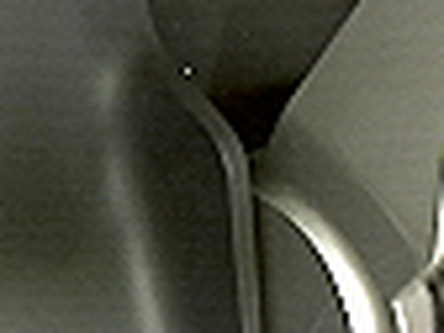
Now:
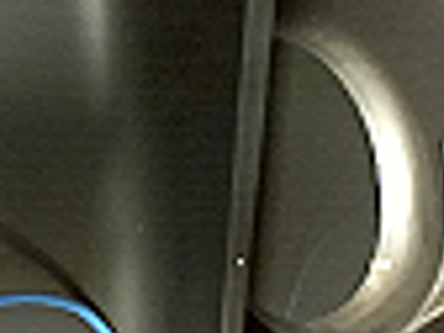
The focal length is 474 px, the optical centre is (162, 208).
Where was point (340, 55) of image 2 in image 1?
[305, 215]
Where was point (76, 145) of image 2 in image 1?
[113, 291]
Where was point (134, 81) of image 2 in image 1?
[151, 236]
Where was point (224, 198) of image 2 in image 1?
[235, 317]
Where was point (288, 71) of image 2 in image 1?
[268, 221]
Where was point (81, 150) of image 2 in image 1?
[117, 294]
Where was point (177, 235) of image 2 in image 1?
out of view
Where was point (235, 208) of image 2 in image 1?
[245, 324]
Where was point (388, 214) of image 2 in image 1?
out of view
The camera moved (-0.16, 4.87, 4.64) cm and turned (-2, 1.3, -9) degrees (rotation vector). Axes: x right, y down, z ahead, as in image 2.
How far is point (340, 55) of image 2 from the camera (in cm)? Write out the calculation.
Match in image 1: (305, 215)
Lens distortion: small
Without the rotation = (305, 215) rotated by (2, -1.3, 9) degrees = (292, 220)
Parallax in y = 220 - 55 = 165 px
Pixels from centre = 220 - 208 = 12 px
Depth = (focal length * move down - pixels from centre * move ahead) / parallax = (474 * 4.87 - 12 * 4.64) / 165 = (2308.38 - 55.68) / 165 = 2252.7 / 165 = 13.7 cm
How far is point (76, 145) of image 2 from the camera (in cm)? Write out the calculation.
Match in image 1: (113, 291)
Lens distortion: small
Without the rotation = (113, 291) rotated by (2, -1.3, 9) degrees = (91, 265)
Parallax in y = 265 - 145 = 120 px
Pixels from centre = 265 - 208 = 57 px
Depth = (focal length * move down - pixels from centre * move ahead) / parallax = (474 * 4.87 - 57 * 4.64) / 120 = (2308.38 - 264.48) / 120 = 2043.9 / 120 = 17.0 cm
